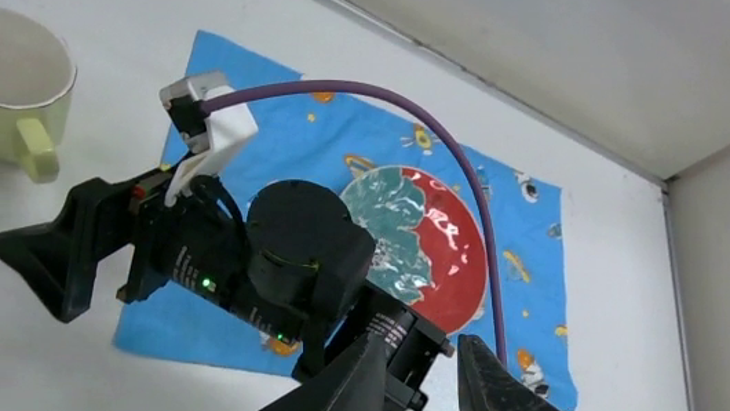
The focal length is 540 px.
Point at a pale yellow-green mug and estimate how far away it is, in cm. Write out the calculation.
Position in the image: (36, 71)
Opposite edges: (35, 21), (35, 181)
Apparent size = 181 - 21 = 160 px
Real size ≈ 11.3 cm
Depth = focal length × real size / apparent size = 540 × 11.3 / 160 = 38.1 cm
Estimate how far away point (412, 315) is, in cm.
37.4
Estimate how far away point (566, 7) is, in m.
0.73
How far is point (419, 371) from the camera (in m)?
0.36
